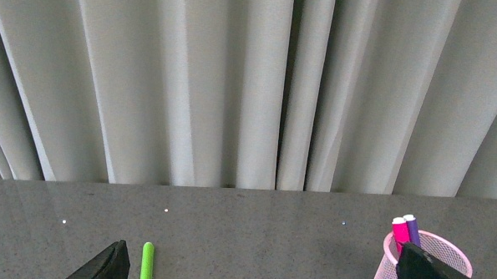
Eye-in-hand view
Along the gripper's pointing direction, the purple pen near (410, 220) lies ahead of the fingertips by twenty-three centimetres.
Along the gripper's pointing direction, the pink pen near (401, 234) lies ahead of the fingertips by twenty-two centimetres.
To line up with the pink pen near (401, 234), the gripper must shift right.
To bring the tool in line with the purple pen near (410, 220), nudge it right.
